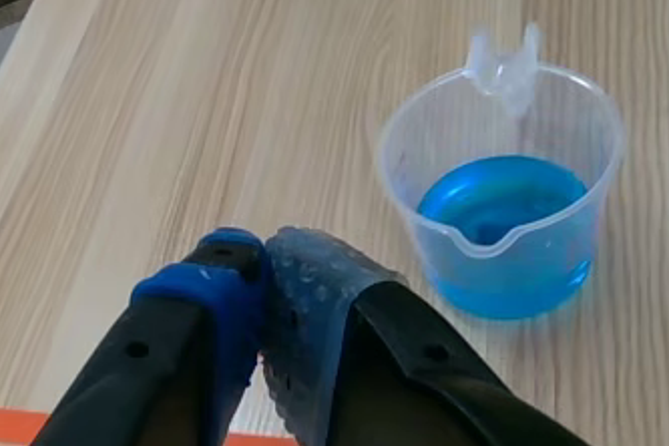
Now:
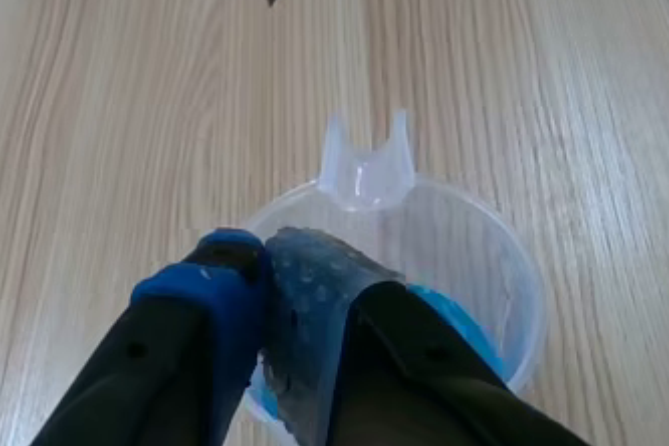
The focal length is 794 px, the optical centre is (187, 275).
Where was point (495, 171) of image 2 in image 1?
[621, 89]
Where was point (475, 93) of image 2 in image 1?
[612, 29]
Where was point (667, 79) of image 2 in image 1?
out of view
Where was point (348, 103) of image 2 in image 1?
[502, 39]
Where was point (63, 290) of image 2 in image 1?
[261, 176]
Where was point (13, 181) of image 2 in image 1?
[224, 100]
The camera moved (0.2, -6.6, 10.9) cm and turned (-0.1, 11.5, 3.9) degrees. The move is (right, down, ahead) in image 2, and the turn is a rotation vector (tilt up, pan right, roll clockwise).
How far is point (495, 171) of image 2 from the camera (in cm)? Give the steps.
In image 1: (621, 89)
Lens distortion: small
With the camera's turn undone = (621, 89) rotated by (0.1, -11.5, -3.9) degrees = (420, 81)
Disparity in y = 81 − 171 = -90 px
Pixels from centre = 81 − 275 = -194 px
Depth = (focal length × move down − pixels from centre × move ahead) / disparity = (794 × (-6.6) − (-194) × 10.9) / (-90) = (-5240.4 − (-2114.6)) / (-90) = -3125.8 / (-90) = 34.7 cm
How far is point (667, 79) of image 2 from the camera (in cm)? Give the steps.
In image 1: out of view, so can't triangulate
Depth ≈ 34.5 cm
